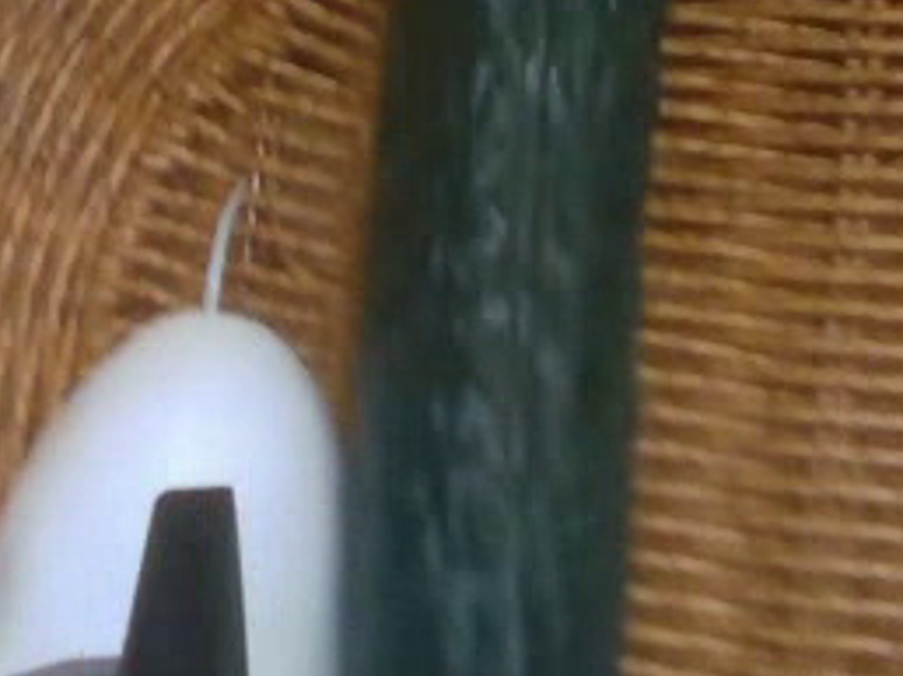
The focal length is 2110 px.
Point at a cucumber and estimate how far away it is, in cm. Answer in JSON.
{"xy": [516, 359], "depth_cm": 25.9}
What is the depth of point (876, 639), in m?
0.287
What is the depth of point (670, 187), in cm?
30.6
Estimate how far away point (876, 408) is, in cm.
29.3
